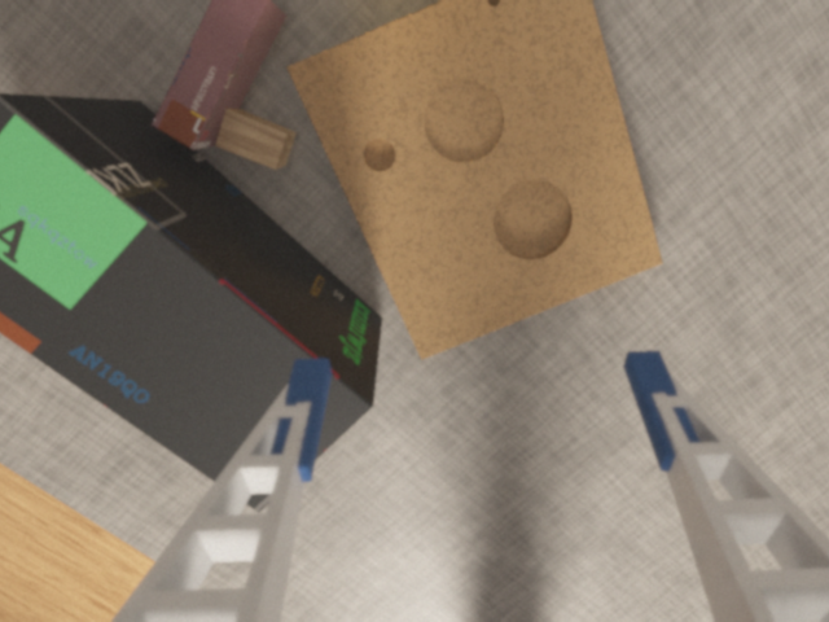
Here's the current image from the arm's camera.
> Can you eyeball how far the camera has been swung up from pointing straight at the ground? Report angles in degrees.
Approximately 19 degrees.
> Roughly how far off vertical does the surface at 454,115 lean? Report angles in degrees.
Approximately 90 degrees.
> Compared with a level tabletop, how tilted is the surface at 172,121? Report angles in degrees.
Approximately 0 degrees.
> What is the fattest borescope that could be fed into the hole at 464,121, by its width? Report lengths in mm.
Approximately 43 mm.
